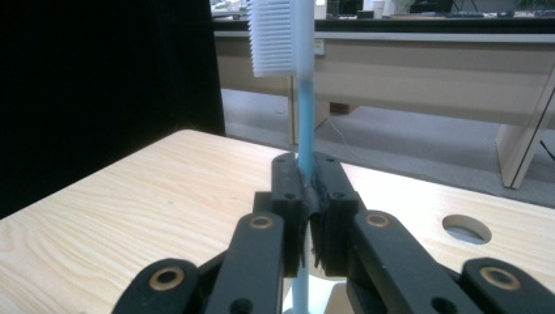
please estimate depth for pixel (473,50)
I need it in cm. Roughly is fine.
123 cm
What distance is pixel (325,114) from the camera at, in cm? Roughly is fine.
215 cm
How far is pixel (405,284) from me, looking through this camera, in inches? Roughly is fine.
2 in
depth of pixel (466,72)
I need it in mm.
1282 mm
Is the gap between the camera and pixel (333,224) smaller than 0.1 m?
yep
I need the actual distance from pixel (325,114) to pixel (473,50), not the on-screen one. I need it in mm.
1055 mm
